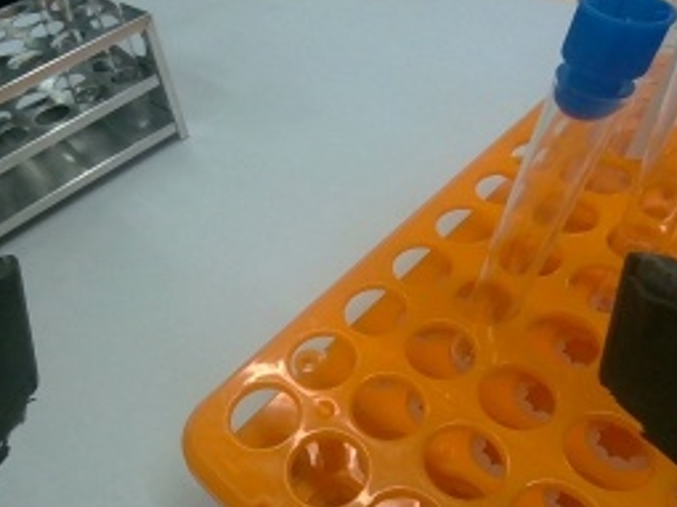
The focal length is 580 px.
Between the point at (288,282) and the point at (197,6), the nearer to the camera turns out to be the point at (288,282).
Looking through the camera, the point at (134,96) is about 11.8 inches away.
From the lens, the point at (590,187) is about 7.9 inches away.
